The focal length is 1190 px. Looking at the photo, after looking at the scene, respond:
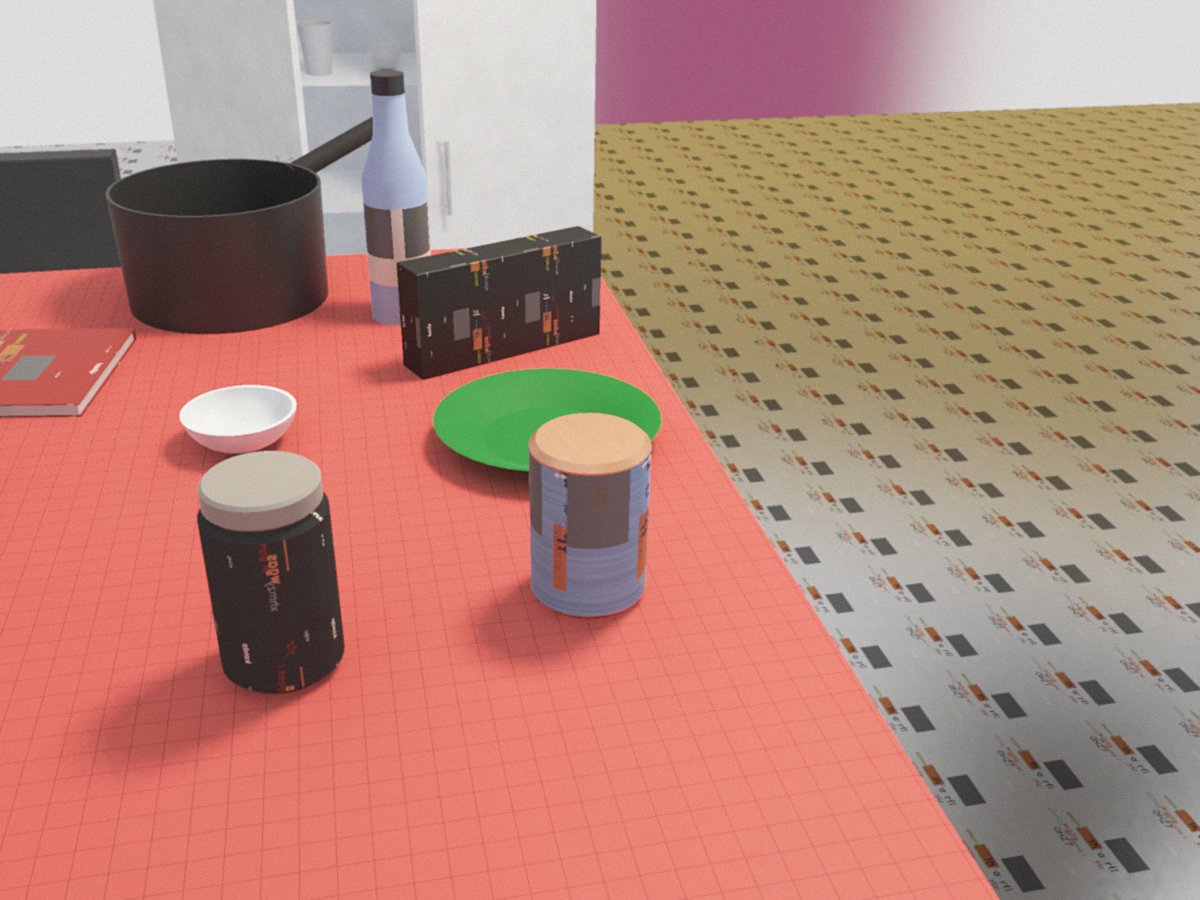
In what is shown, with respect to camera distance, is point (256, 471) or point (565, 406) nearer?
point (256, 471)

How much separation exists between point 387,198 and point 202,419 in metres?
0.28

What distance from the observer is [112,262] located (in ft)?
9.08

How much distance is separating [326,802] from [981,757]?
4.890 ft

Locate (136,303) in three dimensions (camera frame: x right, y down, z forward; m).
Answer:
(-0.444, -0.140, 1.139)

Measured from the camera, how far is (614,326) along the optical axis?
115.6 cm

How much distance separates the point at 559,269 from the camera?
107.8cm

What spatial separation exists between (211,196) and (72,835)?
0.82 meters

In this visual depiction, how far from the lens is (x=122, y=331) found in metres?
1.10

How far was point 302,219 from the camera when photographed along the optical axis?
1128 millimetres

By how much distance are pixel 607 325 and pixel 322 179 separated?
1.76m

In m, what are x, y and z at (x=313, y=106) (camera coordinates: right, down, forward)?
(-0.653, -0.782, 2.711)

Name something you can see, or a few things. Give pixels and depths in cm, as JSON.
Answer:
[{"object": "can", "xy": [589, 514], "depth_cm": 69.9}, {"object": "plate", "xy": [527, 403], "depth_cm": 99.0}]

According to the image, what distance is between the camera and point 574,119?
246.9 centimetres

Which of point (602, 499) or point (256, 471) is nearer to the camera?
point (256, 471)

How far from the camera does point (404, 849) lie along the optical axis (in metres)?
0.57

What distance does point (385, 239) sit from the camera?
1.11 meters

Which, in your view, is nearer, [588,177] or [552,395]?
[552,395]
